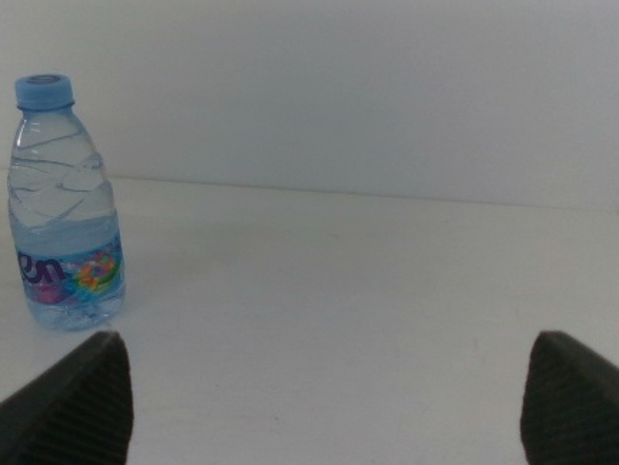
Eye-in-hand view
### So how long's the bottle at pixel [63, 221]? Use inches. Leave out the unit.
6.6

